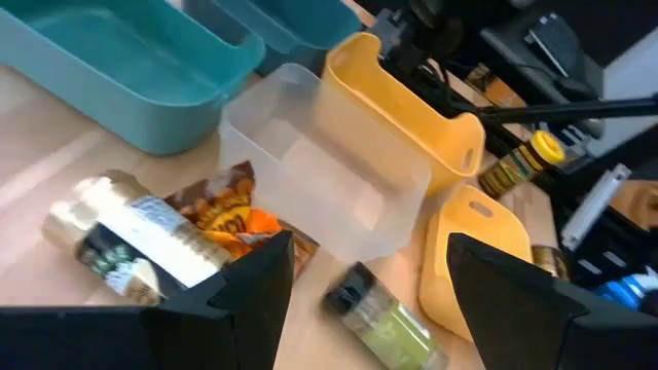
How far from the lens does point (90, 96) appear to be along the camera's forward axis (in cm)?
24.7

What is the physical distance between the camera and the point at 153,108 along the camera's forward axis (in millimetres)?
228

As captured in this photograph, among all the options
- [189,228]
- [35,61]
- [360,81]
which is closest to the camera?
[189,228]

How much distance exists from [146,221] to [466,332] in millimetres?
285

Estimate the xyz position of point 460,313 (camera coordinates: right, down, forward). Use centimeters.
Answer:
(11.4, 11.2, 29.5)

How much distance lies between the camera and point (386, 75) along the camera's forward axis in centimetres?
46.0

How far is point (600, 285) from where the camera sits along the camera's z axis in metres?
0.685

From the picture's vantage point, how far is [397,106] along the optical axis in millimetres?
481

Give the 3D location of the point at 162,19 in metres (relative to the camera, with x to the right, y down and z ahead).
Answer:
(-0.169, -0.169, 0.329)

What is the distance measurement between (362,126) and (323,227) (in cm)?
12.5

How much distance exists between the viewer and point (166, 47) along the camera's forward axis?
1.138 ft

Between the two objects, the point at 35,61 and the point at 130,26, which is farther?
the point at 130,26

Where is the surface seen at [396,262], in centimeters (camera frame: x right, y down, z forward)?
(6.7, 7.8, 34.8)

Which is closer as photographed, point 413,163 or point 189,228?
point 189,228

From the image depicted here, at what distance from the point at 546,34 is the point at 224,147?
94.0 centimetres

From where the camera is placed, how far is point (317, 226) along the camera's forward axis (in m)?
0.305

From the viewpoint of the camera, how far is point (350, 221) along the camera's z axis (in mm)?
273

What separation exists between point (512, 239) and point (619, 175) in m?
0.289

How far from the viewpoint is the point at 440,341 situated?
1.042 feet

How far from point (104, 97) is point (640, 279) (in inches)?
35.02

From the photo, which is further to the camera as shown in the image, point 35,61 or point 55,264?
point 35,61

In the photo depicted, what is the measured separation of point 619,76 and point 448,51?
85.58 inches

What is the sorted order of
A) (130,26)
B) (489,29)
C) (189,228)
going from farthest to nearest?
(489,29) → (130,26) → (189,228)
